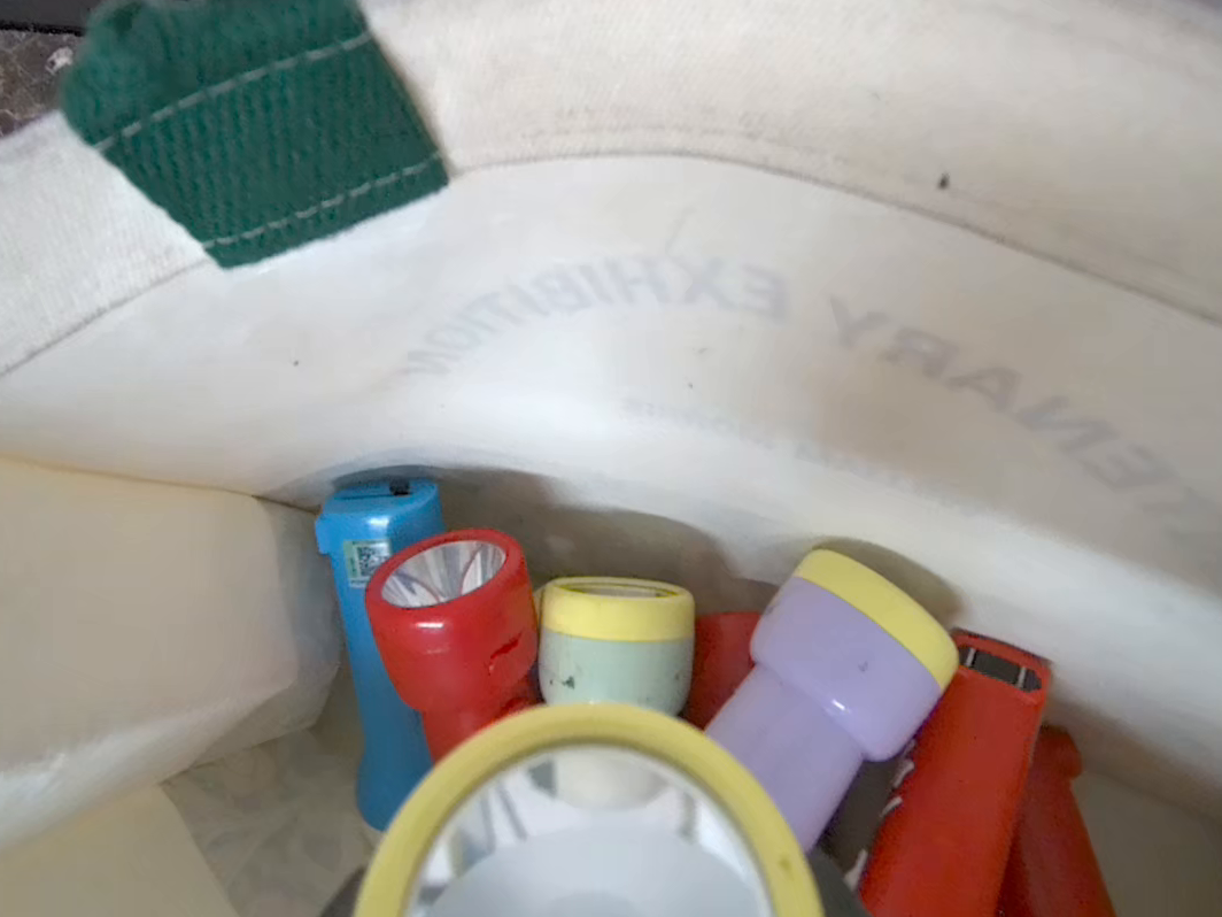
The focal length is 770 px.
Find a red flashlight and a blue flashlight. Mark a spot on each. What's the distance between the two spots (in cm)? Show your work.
Red flashlight: at (449, 590), depth ≈ 20.4 cm
Blue flashlight: at (380, 513), depth ≈ 23.1 cm
Offset across the image ≈ 3.1 cm
Depth offset = 23.1 − 20.4 = 2.7 cm
Distance = √(offset across the image² + depth offset²) = √(3.1² + 2.7²) = 4.1 cm
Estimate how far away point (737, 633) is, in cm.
22.6
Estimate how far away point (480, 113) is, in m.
0.098
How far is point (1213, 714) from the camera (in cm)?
16.8
